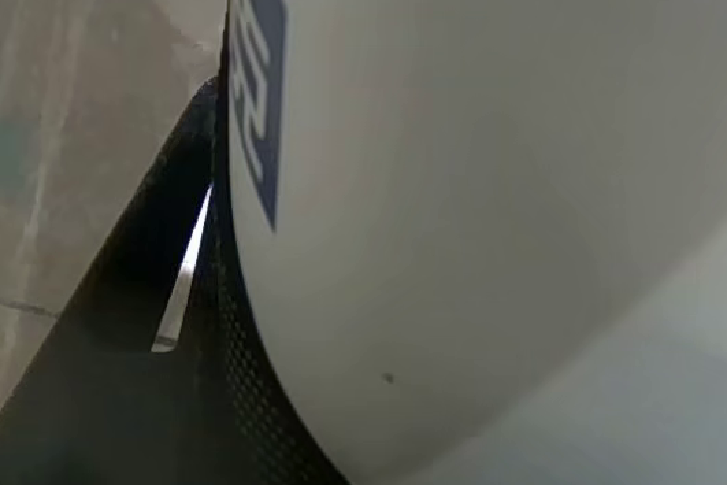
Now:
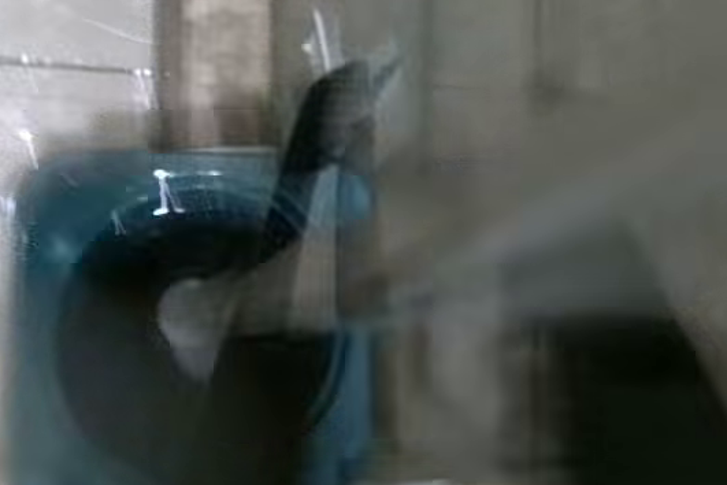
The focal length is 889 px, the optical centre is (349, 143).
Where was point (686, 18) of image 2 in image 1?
out of view
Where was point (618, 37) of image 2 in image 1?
out of view
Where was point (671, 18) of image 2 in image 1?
out of view
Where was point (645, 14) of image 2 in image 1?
out of view
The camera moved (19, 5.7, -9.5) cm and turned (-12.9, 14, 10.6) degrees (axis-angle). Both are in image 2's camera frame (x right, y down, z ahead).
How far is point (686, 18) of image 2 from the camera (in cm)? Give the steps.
In image 1: out of view, so can't triangulate
Depth by eye ~ 52.8 cm
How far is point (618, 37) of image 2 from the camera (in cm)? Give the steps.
In image 1: out of view, so can't triangulate
Depth by eye ~ 50.4 cm
